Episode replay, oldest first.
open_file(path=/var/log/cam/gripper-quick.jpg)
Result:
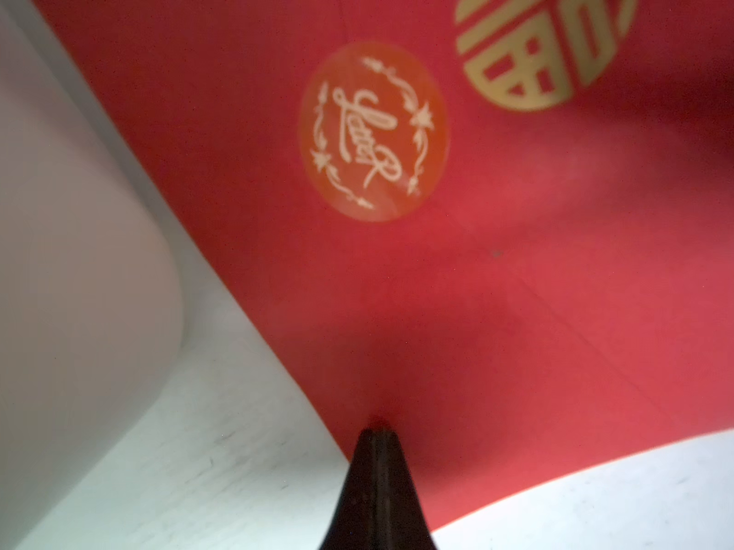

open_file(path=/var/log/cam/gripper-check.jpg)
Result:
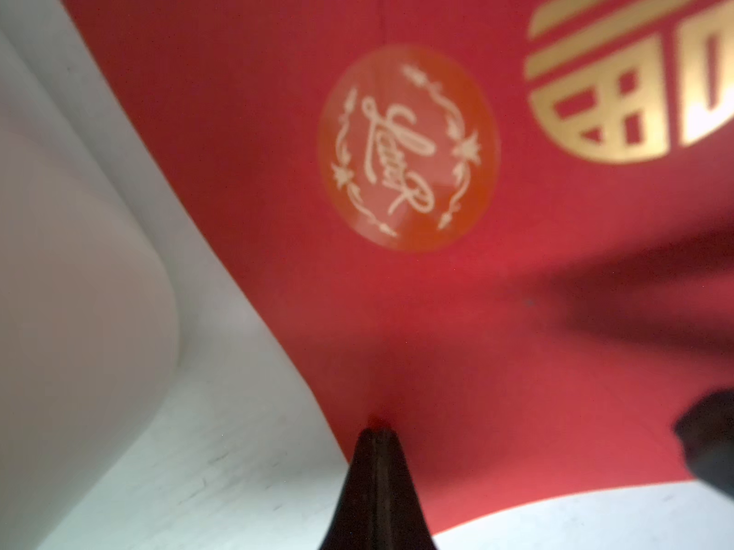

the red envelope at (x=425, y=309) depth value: 9 cm
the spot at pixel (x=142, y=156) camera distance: 8 cm
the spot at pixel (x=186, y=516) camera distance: 10 cm
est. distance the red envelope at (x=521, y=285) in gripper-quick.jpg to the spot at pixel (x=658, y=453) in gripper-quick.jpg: 7 cm
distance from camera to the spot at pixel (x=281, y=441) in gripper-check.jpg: 10 cm
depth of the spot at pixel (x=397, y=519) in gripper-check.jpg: 6 cm
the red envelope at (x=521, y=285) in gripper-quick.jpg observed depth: 8 cm
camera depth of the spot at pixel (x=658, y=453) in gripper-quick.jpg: 9 cm
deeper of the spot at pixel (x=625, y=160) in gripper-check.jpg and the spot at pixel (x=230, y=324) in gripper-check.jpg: the spot at pixel (x=230, y=324) in gripper-check.jpg
